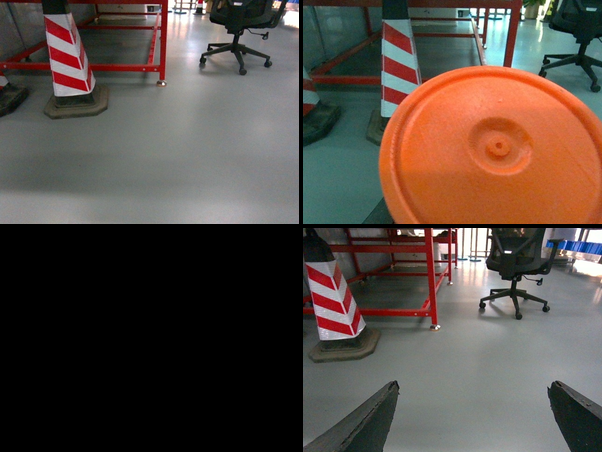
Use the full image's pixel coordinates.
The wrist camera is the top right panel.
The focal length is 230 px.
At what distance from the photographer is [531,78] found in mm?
69

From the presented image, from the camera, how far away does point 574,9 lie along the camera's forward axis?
5.210 feet

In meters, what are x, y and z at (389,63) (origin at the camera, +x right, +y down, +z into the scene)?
(-0.263, -0.205, 0.983)

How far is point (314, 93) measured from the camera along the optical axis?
1143 millimetres

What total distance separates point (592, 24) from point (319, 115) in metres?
1.687

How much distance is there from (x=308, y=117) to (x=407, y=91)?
48.7 centimetres

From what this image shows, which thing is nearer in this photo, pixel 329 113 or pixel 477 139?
pixel 477 139

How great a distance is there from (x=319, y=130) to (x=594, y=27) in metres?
1.698

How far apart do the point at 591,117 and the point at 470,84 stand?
0.036 m

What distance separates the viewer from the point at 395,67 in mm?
994

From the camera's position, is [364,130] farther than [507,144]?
Yes

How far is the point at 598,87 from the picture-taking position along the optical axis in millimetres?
1610

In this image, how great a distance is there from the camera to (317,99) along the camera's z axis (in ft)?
3.827

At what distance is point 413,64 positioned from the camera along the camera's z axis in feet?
3.294

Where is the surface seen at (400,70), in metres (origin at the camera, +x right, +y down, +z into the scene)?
(-0.222, -0.177, 1.002)

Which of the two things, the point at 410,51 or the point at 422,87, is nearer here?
the point at 422,87

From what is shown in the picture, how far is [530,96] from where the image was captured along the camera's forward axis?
0.226 ft

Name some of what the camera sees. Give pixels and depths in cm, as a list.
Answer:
- orange-red capacitor (504, 163): 7.0 cm
